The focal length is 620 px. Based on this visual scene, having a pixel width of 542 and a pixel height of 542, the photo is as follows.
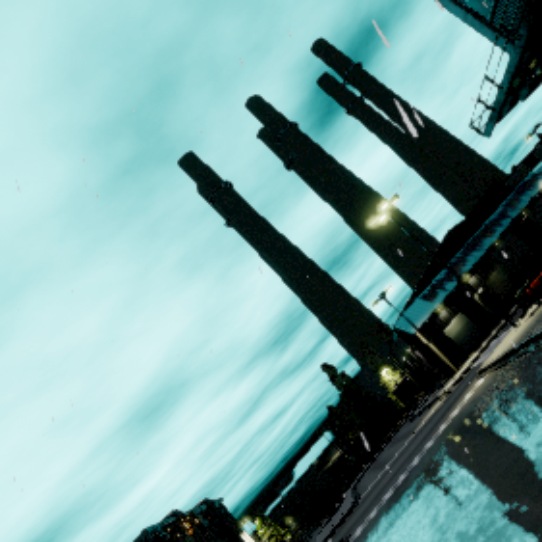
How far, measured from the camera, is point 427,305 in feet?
210

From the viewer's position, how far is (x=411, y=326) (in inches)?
2483

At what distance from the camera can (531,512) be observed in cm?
925

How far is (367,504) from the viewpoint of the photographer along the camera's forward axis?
139 feet

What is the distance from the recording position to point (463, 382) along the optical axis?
4573 cm

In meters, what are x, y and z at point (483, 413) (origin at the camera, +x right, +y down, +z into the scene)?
(7.71, 4.85, 22.48)

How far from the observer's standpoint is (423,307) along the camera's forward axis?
64409mm

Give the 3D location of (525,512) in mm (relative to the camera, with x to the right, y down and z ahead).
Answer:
(3831, 3430, 9520)

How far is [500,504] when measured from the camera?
11200 mm

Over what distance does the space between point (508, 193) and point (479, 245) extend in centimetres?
932

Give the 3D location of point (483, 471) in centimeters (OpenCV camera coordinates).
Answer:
(499, 442, 1477)

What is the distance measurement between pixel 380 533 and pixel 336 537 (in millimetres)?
23193

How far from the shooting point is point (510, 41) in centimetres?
2779

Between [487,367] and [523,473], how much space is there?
23512mm

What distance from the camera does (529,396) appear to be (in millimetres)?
16301

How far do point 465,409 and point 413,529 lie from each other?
1255 centimetres

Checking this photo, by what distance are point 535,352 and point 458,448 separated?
4239 mm

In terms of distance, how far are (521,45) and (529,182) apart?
48.1 m
